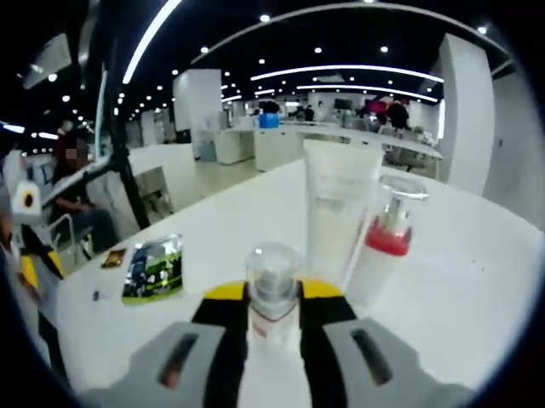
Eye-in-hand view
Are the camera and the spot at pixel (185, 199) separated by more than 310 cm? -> no
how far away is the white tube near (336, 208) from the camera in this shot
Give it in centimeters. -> approximately 12.8 cm
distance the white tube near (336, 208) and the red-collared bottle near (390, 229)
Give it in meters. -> approximately 0.045 m
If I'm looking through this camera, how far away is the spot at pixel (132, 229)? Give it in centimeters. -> approximately 123.3 cm
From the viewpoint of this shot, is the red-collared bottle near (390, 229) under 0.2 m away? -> yes
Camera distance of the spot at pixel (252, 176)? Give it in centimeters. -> approximately 284.7 cm
